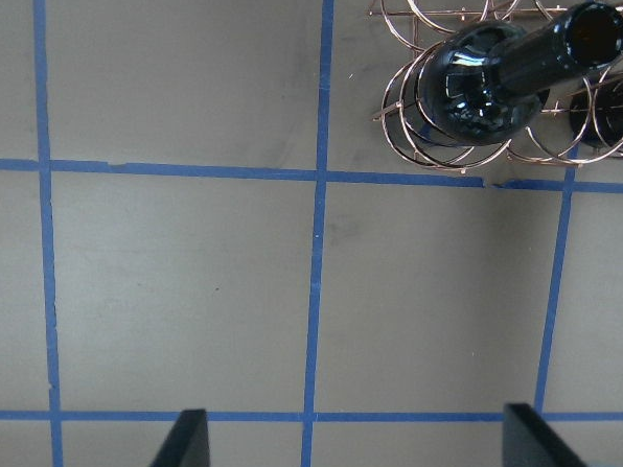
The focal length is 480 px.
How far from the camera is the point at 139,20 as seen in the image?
41.4 cm

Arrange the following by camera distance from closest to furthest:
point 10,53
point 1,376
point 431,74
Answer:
point 431,74 → point 10,53 → point 1,376

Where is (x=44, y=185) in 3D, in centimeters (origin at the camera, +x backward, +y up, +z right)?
(-43.3, 4.3, -23.8)

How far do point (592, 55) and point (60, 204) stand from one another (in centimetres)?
42.0

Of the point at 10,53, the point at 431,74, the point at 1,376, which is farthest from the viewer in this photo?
the point at 1,376

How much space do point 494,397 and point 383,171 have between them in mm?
261

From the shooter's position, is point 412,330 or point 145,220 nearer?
point 145,220

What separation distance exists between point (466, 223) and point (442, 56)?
0.214m

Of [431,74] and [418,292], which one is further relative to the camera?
[418,292]

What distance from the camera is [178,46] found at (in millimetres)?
419

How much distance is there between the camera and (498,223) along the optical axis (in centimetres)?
46.1

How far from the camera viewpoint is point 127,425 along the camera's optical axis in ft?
1.564

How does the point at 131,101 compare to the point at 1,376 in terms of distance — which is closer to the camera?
the point at 131,101

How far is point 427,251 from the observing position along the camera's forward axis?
46.2cm

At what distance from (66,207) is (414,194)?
31.8 cm

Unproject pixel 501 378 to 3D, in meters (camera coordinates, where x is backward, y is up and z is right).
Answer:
(-0.489, -0.149, 0.194)

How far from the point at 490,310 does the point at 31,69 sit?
1.556 feet

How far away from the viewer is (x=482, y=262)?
18.40 inches

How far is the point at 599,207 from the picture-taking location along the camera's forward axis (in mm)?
464

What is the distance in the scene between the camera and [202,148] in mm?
435

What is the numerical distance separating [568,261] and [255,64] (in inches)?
13.89

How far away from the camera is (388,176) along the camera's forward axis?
0.448 meters

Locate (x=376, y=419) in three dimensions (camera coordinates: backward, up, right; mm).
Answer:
(-490, -190, 67)
